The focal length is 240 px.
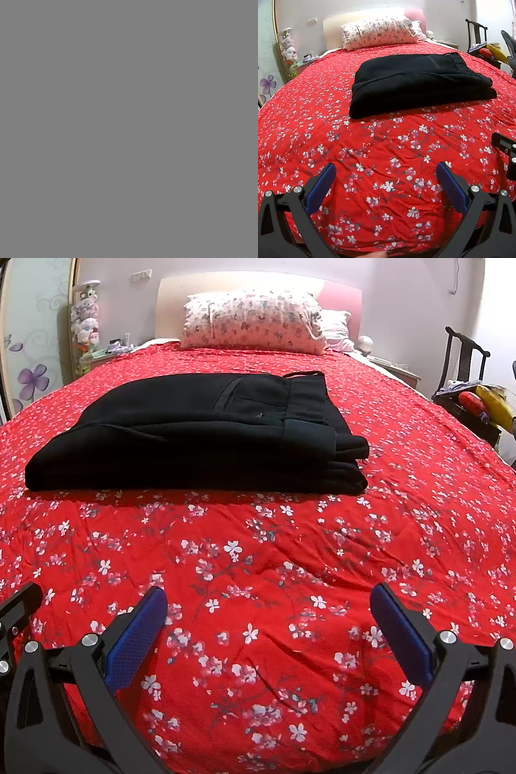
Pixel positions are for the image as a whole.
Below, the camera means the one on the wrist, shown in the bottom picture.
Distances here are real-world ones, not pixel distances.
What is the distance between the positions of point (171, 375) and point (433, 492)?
1.167 ft

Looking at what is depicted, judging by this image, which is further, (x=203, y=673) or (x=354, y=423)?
(x=354, y=423)

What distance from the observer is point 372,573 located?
0.147m

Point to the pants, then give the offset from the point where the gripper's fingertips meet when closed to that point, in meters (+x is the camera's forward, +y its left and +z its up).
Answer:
(198, 437), offset (0.033, 0.048, 0.091)

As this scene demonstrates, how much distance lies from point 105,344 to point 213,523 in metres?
2.308

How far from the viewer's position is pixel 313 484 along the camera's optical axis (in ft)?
0.608

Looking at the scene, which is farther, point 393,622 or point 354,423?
point 354,423

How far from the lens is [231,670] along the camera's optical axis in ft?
0.323

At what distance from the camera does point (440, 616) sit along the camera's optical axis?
0.119 meters

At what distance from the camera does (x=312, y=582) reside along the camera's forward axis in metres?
0.144

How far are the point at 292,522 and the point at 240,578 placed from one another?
0.174ft

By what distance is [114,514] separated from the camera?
15.8 centimetres

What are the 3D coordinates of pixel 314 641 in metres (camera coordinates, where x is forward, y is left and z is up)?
(0.109, -0.028, -0.062)

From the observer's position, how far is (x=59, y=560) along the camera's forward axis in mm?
126

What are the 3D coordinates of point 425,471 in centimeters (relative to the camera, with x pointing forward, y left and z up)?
(24.7, -20.3, 5.4)

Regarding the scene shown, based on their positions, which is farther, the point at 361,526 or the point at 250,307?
the point at 250,307

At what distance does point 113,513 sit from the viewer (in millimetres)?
158

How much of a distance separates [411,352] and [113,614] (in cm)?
229.7
